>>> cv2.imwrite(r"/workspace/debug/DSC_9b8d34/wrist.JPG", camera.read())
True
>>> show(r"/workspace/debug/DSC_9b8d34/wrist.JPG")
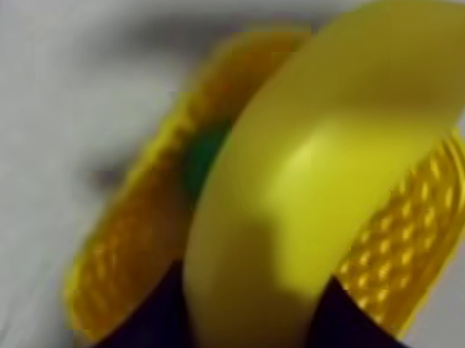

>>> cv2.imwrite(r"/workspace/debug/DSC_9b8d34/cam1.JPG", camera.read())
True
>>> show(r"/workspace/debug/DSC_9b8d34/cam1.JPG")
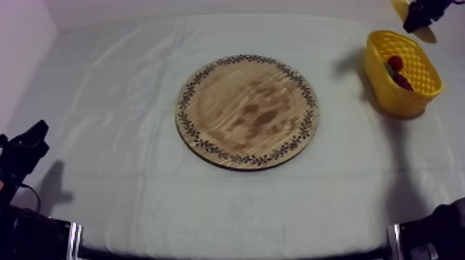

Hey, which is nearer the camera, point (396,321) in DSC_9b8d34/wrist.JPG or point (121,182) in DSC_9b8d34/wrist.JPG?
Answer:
The nearer one is point (396,321) in DSC_9b8d34/wrist.JPG.
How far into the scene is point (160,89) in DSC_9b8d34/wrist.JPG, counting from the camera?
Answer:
Maybe 314 mm.
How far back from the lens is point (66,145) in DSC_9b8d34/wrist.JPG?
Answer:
It's 309 mm away.
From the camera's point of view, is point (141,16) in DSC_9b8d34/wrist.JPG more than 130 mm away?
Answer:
yes
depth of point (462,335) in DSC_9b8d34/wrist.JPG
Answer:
Point (462,335) in DSC_9b8d34/wrist.JPG sits about 367 mm away.
